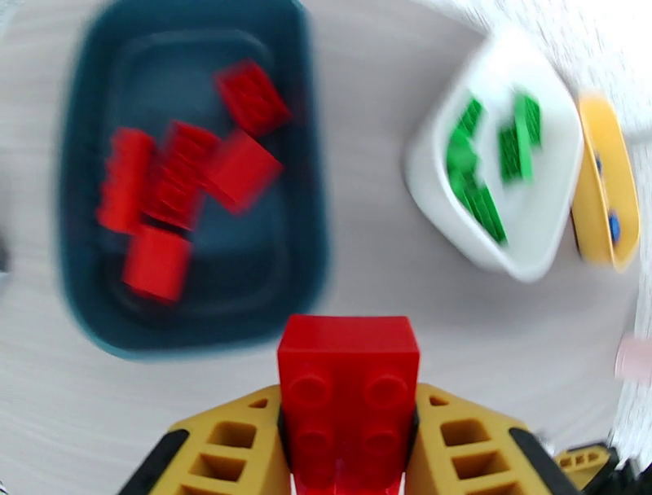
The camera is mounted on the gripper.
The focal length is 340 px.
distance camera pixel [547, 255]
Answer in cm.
26.7 cm

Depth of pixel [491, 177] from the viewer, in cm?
32.6 cm

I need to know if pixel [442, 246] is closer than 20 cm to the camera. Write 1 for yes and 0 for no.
0

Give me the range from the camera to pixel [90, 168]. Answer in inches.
6.9 in

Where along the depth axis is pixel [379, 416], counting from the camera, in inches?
2.6 in

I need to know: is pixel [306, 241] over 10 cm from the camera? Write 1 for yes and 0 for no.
1

